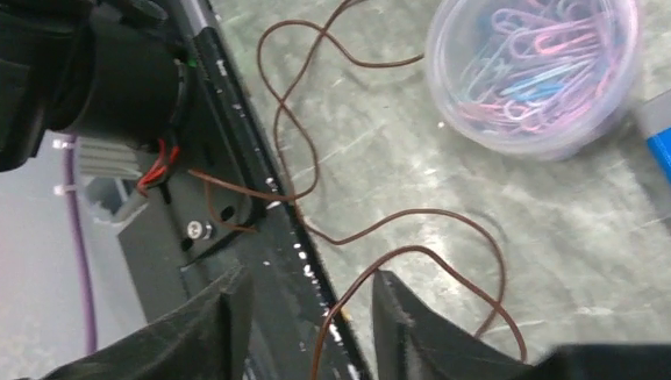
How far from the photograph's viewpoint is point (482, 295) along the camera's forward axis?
201 mm

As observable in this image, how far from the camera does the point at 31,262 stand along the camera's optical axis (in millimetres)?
383

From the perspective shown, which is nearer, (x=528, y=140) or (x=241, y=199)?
(x=528, y=140)

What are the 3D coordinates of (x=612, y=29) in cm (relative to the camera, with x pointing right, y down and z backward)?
(7.3, -4.2, -13.5)

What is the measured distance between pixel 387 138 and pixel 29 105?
0.487 feet

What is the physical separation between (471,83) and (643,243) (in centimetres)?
8.4

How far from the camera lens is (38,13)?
19.6 centimetres

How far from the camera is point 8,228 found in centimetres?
40.5

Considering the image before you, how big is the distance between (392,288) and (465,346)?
1.47 inches

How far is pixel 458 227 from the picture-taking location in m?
0.208

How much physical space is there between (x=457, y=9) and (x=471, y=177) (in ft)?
0.239

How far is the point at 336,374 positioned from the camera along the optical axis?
0.233 meters

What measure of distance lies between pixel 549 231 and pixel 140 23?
243 millimetres

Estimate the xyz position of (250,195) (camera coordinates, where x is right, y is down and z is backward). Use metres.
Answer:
(-0.044, 0.003, -0.259)

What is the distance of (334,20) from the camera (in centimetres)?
24.8

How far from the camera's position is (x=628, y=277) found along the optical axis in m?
0.174

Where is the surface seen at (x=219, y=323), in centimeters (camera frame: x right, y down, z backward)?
(-2.5, 2.9, -10.7)

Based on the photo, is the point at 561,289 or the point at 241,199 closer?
the point at 561,289

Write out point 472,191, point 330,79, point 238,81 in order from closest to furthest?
point 472,191 < point 330,79 < point 238,81

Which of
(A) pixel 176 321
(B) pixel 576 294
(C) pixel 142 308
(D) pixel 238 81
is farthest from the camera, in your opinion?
(C) pixel 142 308

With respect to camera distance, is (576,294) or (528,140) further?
(576,294)

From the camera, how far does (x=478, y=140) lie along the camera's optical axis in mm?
157

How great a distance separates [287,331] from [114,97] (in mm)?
143
